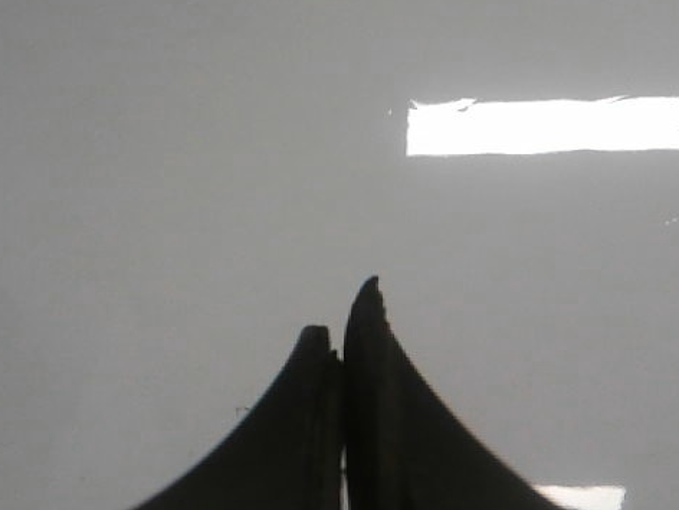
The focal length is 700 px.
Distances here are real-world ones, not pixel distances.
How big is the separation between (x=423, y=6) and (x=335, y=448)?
47.6cm

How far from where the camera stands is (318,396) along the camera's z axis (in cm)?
9.8

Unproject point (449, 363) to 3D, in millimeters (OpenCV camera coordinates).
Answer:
(69, 68, 444)

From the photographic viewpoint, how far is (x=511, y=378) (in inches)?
17.39

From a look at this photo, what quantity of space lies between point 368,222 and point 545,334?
0.133m

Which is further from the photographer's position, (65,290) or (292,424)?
(65,290)

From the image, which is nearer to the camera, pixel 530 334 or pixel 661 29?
pixel 530 334

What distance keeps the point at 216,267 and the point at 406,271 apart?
124mm

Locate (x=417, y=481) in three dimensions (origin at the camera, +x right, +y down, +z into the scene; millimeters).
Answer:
(8, 23, 74)

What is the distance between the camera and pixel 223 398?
437 millimetres

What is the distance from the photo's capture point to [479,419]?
1.425ft

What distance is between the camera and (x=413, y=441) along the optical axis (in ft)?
0.275

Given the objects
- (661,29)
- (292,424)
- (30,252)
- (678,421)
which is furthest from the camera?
(661,29)

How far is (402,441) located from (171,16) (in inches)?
19.69

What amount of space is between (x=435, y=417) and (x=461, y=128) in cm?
41.6

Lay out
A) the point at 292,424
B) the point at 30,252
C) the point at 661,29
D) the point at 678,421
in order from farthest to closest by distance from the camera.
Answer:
the point at 661,29
the point at 30,252
the point at 678,421
the point at 292,424

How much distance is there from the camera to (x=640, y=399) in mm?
437

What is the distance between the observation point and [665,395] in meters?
0.437

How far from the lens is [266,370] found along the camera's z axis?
442mm

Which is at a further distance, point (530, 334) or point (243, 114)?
point (243, 114)

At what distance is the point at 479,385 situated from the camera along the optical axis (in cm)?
44.1

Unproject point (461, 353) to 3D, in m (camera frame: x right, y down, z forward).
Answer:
(0.076, 0.062, 0.445)

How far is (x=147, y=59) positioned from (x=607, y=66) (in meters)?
0.332
